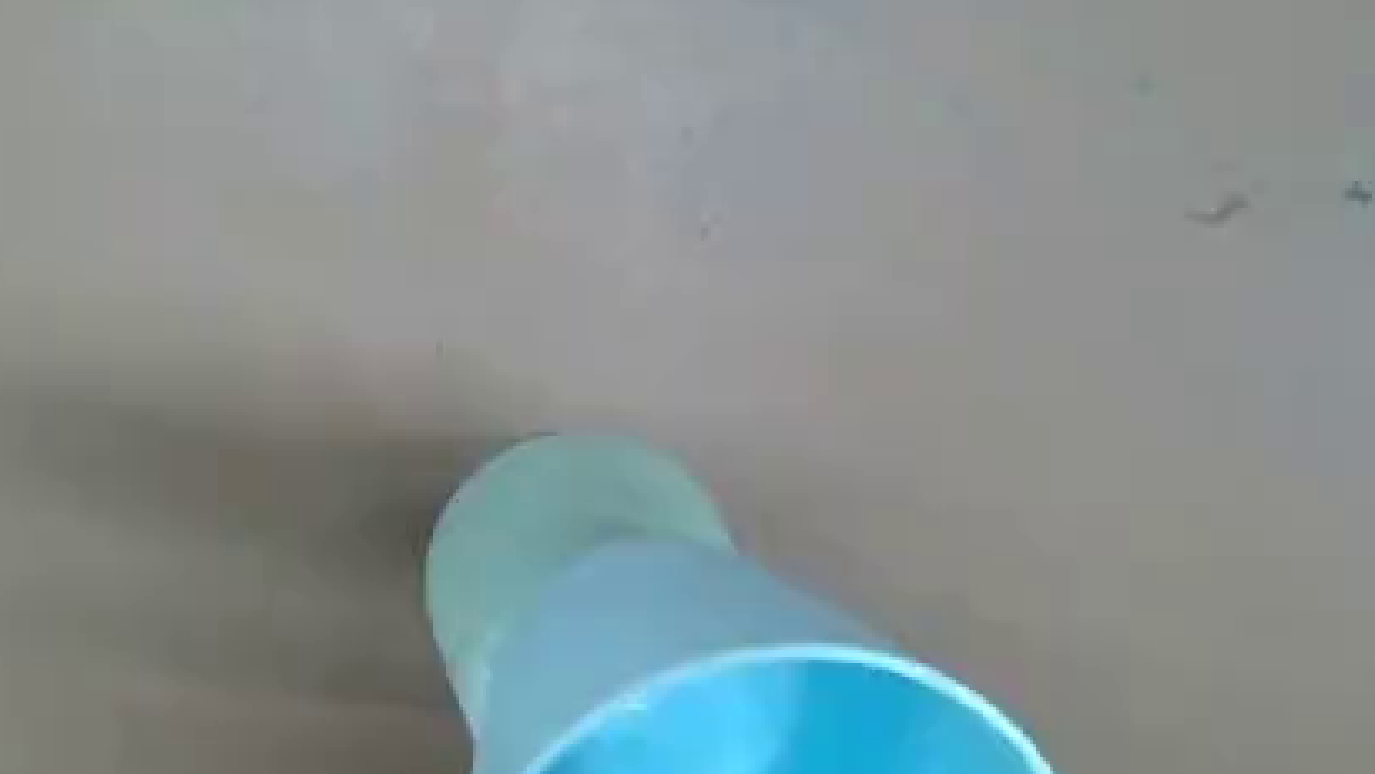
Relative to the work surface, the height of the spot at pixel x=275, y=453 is 0.0 cm.
